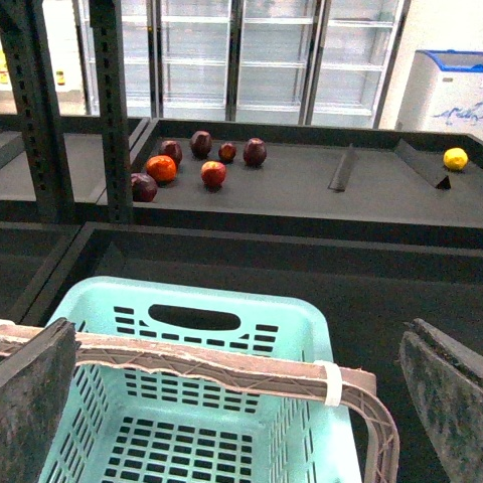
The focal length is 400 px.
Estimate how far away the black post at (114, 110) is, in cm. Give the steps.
Physical span ≈ 4.6 cm
Edges: (100, 112), (126, 110)
Apparent span = sqrt((126 - 100)^2 + (112 - 110)^2) = 26 px
Depth = focal length * physical span / apparent span = 400 * 4.6 / 26 = 70.8 cm
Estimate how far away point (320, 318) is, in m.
0.421
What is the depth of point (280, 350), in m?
0.464
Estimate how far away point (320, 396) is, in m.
0.214
